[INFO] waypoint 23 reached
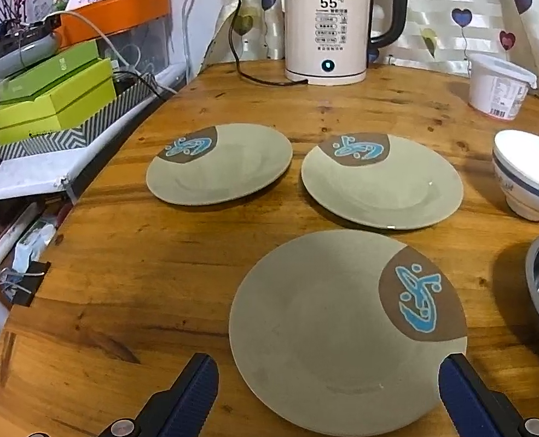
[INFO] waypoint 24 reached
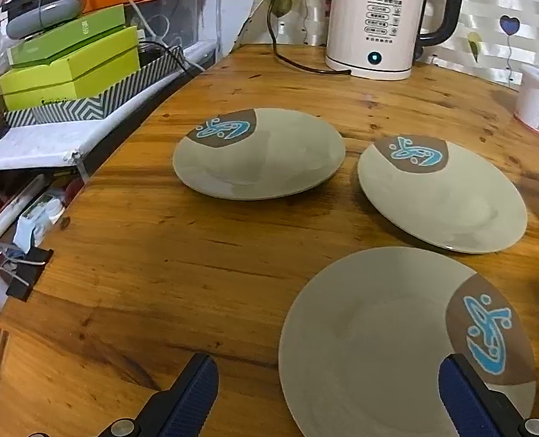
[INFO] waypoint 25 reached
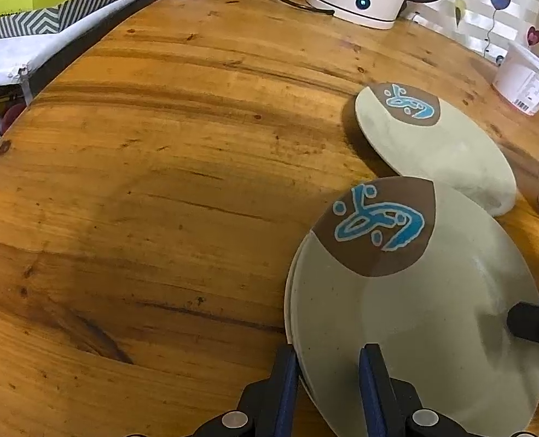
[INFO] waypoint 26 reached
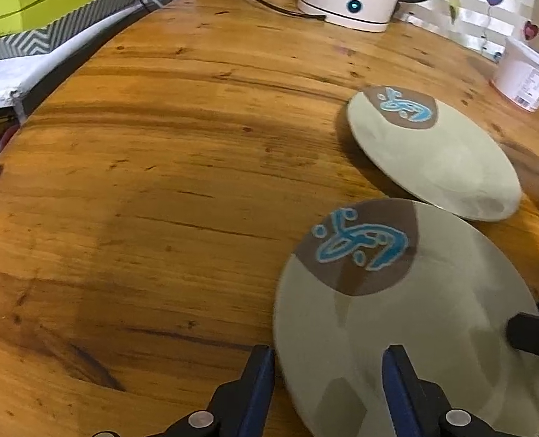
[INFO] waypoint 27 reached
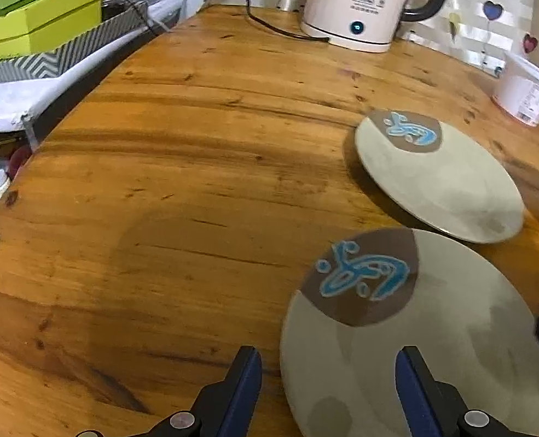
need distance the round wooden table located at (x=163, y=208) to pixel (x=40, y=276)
0.087 metres
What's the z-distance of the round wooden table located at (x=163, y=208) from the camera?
0.201 metres
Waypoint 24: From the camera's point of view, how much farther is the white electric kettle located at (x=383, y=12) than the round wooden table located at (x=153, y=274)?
0.181 metres
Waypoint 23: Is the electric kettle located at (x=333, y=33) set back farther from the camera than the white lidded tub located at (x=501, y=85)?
yep
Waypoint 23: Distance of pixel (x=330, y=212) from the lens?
0.288 metres
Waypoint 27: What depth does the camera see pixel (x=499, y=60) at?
0.565 metres
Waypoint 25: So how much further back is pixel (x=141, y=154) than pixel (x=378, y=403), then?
0.122 metres
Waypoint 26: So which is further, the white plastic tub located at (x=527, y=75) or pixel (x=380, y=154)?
the white plastic tub located at (x=527, y=75)
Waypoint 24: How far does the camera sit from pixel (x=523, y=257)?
0.211 metres
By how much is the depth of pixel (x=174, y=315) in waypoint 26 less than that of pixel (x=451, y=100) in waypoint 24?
0.291 metres
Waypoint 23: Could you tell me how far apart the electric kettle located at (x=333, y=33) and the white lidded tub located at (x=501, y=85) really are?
0.270 metres
